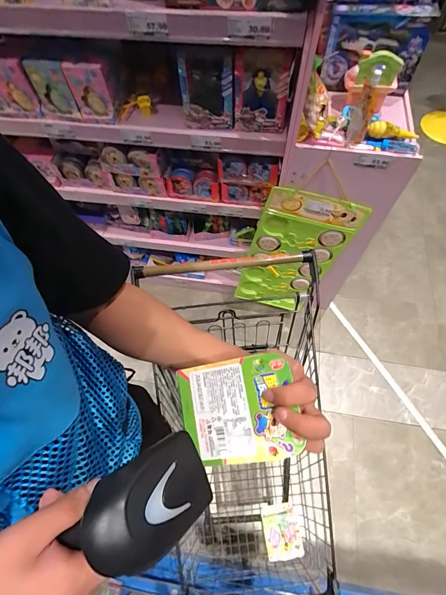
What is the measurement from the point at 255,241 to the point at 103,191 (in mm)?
598

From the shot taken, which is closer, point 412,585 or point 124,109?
point 124,109

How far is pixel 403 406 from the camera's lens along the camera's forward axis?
1396mm

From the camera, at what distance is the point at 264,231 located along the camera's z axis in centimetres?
116.1

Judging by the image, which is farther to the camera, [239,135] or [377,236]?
[377,236]

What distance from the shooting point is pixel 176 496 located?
239mm

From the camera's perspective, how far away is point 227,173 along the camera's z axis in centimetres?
102.6

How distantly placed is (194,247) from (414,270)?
1184mm

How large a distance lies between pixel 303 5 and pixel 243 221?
715 millimetres

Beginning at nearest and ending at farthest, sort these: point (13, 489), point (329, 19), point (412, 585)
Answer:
point (13, 489)
point (329, 19)
point (412, 585)

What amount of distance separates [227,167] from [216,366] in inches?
33.48

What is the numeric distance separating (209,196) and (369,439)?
3.990 feet

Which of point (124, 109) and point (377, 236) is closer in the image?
point (124, 109)

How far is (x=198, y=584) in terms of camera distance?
30.91 inches

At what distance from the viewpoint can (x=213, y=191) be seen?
109.4cm

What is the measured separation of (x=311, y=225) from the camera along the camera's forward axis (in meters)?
1.062

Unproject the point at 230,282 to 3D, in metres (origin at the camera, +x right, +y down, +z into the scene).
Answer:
(0.041, -0.076, 1.591)

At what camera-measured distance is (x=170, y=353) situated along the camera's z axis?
0.405m

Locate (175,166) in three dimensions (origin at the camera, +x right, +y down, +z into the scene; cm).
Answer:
(-17.4, -47.6, 113.7)

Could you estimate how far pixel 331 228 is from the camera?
105.6 centimetres

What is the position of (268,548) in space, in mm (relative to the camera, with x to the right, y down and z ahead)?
(124, 684, 850)

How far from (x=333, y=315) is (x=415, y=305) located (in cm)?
42.0

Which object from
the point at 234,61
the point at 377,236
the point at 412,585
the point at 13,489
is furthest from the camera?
the point at 377,236
